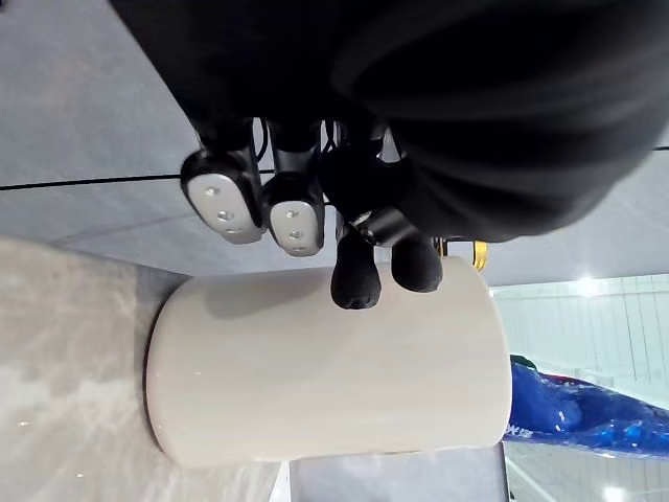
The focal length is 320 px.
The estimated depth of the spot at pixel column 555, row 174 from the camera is 6 centimeters.
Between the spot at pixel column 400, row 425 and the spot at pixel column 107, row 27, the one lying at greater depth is the spot at pixel column 107, row 27.
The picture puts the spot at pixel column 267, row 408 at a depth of 11 centimeters.
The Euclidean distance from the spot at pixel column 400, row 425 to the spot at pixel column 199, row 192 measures 10 centimeters.
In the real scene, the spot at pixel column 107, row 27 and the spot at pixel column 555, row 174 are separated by 68 centimeters, point to point.
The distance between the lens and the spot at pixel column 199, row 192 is 9 centimeters.
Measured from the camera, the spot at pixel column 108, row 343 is 9 centimeters away.
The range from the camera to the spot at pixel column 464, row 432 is 11 centimeters.
